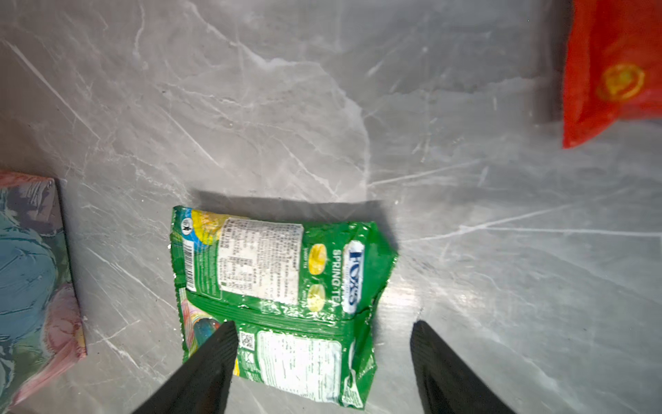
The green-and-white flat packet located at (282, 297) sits 6.9 cm from the gripper's fingertips.
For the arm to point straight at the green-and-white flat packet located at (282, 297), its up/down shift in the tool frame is 3.6 cm down.
